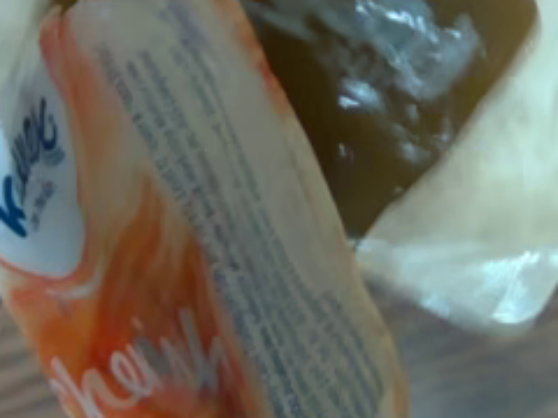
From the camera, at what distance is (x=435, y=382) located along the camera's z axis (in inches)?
6.55

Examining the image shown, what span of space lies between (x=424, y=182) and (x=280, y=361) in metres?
0.070

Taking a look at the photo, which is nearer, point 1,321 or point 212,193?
point 212,193

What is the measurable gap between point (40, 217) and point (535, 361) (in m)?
0.113

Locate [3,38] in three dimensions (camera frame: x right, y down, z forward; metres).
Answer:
(-0.050, -0.031, 0.141)

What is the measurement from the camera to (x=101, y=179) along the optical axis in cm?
9.9

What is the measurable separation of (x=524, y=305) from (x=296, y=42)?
0.244ft

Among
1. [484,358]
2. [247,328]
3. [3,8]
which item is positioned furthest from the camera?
[484,358]

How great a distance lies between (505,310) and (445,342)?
0.015 meters

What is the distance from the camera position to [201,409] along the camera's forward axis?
3.91 inches

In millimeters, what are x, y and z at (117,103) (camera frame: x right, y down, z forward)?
(-20, -13, 96)

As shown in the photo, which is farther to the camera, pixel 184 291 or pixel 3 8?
pixel 3 8

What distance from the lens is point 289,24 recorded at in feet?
0.465

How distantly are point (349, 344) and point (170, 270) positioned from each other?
0.082 feet

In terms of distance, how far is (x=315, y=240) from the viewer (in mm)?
99

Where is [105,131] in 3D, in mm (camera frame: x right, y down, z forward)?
(-22, -10, 97)

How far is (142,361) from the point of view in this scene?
0.103 m

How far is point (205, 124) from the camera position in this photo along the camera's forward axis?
9.7cm

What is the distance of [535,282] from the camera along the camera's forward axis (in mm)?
159

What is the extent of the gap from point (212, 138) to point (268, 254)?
16 millimetres

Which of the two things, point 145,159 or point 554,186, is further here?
point 554,186

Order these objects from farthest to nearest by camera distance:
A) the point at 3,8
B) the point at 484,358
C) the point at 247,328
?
the point at 484,358
the point at 3,8
the point at 247,328

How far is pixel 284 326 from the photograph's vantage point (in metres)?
0.094
